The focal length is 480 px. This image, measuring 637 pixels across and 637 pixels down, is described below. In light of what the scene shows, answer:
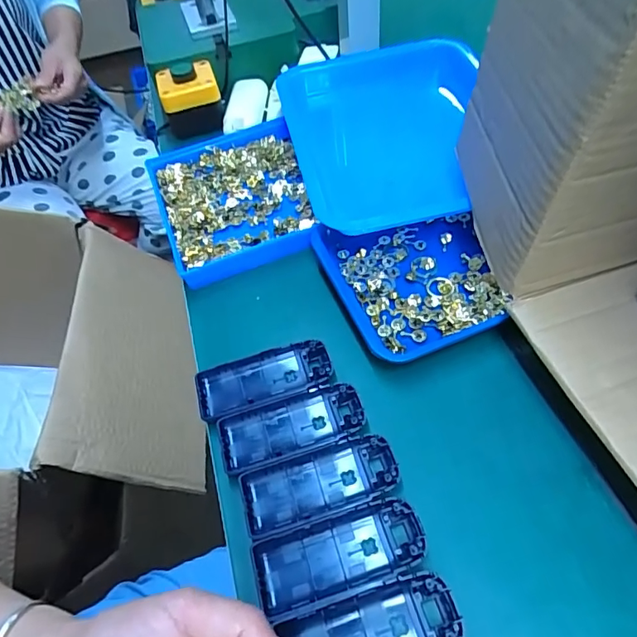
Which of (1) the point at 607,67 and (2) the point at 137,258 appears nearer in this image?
(1) the point at 607,67

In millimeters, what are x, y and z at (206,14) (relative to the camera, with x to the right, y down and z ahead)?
(-147, -400, 641)

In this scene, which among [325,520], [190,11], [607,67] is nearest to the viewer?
[607,67]

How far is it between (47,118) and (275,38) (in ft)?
1.59

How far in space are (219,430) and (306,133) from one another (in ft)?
1.49

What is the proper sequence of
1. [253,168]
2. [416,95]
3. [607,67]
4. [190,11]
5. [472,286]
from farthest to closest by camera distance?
[190,11] > [416,95] > [253,168] > [472,286] > [607,67]

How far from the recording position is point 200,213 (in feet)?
1.64

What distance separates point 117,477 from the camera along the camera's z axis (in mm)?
469

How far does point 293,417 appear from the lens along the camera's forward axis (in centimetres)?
36.1

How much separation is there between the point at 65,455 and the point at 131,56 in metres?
2.03

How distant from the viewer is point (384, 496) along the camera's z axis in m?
0.31

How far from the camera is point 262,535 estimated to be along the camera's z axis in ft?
0.99

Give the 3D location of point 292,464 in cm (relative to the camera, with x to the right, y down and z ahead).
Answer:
(-1.8, 10.2, 33.2)

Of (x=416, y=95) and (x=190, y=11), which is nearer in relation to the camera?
(x=416, y=95)

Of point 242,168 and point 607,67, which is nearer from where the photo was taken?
point 607,67

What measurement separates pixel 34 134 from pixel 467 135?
76.8 centimetres

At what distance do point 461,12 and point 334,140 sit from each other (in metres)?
0.33

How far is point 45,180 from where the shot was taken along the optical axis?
2.906 feet

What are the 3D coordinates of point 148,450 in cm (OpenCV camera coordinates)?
(-18.0, 14.0, 50.7)

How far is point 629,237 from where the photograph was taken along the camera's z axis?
0.33 metres

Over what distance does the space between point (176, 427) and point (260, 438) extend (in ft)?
0.76

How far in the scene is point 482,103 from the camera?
388mm

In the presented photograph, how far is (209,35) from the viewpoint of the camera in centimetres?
64.0
